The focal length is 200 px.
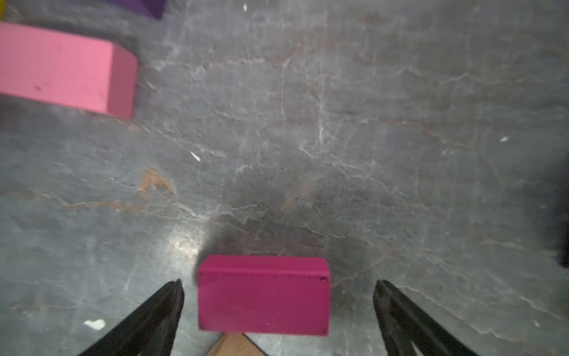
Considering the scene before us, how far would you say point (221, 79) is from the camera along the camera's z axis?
0.324 ft

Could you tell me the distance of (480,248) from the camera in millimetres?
99

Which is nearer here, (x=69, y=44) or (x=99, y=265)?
(x=69, y=44)

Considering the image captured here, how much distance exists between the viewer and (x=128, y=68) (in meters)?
0.095

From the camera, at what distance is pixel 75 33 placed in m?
0.101

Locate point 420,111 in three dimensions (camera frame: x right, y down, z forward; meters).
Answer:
(0.068, -0.029, 0.096)

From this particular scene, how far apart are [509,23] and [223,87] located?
0.446 ft

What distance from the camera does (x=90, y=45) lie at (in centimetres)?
8.7

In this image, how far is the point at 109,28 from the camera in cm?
10.0

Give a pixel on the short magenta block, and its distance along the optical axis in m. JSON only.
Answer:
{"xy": [263, 295], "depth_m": 0.090}

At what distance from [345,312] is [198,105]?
12.5 cm

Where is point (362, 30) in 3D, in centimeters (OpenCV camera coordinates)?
(4.0, -6.5, 9.4)

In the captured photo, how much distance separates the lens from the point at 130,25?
0.099 meters

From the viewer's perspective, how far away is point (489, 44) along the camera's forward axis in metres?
0.092

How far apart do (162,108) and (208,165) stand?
0.036 meters

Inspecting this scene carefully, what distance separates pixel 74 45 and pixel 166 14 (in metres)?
0.042
